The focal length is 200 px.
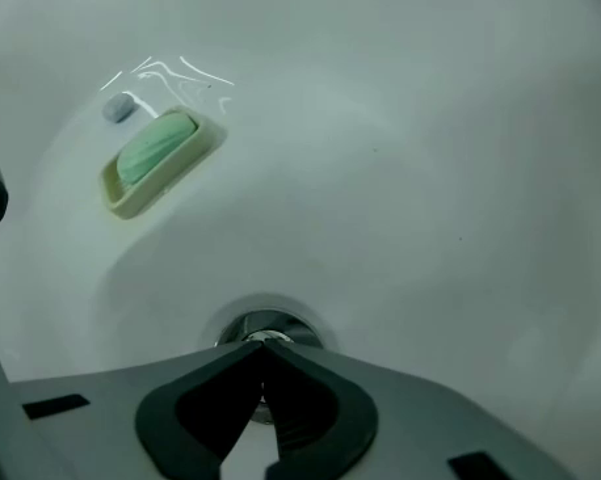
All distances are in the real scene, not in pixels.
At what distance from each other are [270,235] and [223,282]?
0.05m

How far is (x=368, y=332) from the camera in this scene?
0.12 metres

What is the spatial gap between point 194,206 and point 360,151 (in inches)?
5.48

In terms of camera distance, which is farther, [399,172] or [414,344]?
[399,172]

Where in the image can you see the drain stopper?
[248, 328]

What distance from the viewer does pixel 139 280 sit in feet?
0.42

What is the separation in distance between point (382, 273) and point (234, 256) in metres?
0.10

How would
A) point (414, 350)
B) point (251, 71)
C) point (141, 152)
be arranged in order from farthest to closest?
point (251, 71) > point (141, 152) > point (414, 350)

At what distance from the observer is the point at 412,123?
0.509 feet

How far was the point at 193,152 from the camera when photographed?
15.2cm

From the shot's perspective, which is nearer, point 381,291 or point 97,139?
point 381,291

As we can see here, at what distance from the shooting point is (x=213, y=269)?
130mm

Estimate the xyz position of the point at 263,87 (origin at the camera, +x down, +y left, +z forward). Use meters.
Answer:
(-0.163, 0.034, 0.178)

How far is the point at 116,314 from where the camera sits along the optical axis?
0.391ft

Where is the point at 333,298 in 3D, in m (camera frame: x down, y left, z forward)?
(0.036, -0.021, 0.122)

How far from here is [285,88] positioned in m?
0.17

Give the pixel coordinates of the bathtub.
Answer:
(461, 140)

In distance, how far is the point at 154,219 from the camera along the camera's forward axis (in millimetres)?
144

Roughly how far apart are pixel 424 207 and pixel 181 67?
0.36m
